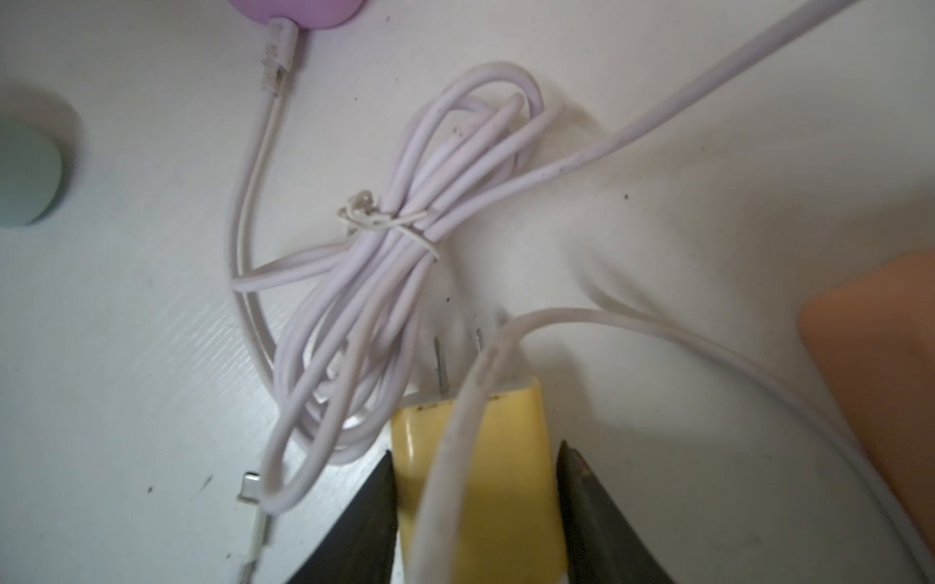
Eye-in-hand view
the yellow charger plug at pixel (511, 444) alignment move from the gripper's centerline: right: 8 mm, then up: 18 mm
